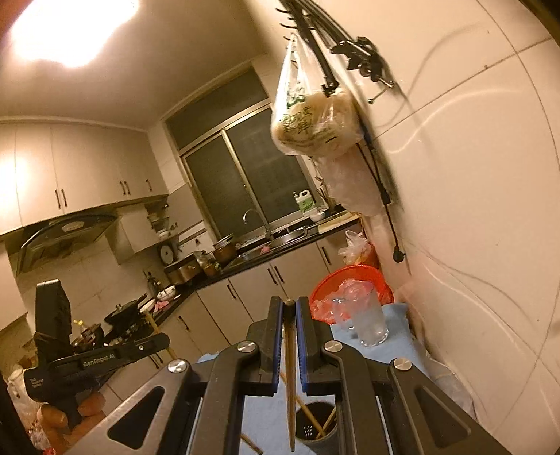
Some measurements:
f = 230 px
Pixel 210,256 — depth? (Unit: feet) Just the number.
6.8
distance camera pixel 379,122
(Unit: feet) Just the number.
1.3
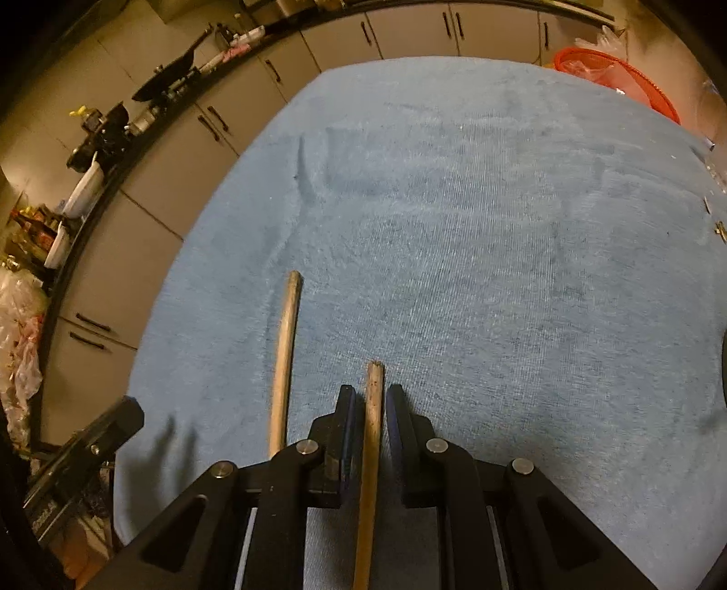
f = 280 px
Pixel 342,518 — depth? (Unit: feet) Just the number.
0.3
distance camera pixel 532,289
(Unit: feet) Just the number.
0.4
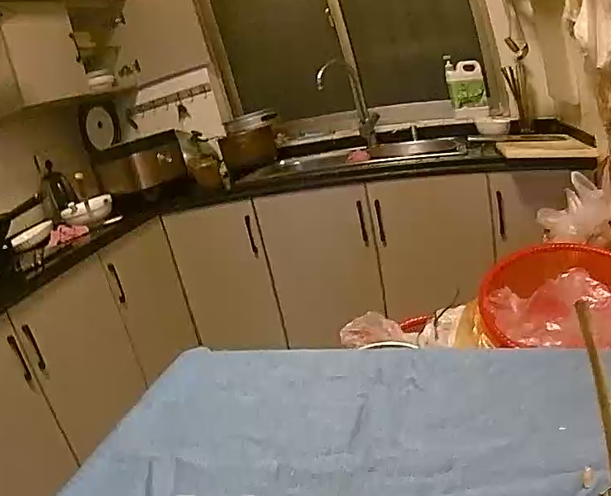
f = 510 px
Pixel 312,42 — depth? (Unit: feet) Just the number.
6.5
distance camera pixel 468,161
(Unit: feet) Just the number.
4.5
